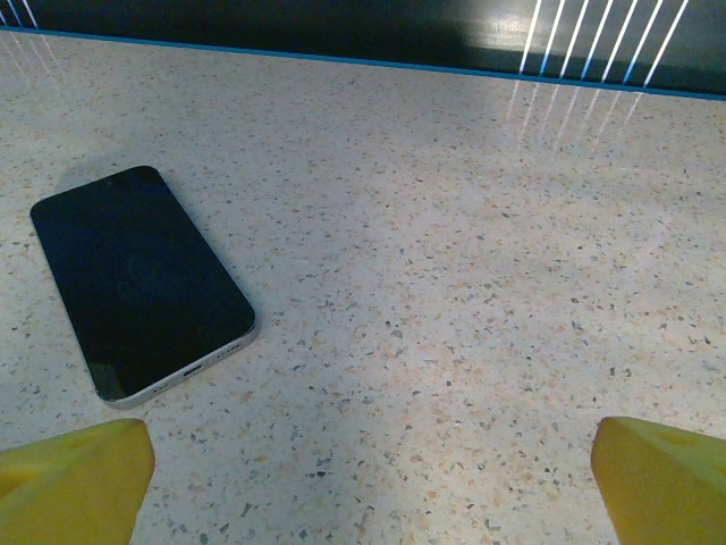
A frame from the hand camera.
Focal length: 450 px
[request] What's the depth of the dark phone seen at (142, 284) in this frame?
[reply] 209 mm
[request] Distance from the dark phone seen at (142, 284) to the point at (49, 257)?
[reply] 54 mm
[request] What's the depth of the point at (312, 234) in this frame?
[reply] 247 mm
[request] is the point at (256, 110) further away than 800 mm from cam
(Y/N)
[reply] N
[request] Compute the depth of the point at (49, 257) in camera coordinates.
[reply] 219 mm
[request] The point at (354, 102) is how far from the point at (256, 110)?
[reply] 76 mm
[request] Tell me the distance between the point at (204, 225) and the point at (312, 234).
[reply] 62 mm
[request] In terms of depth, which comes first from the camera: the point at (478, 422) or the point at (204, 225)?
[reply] the point at (478, 422)
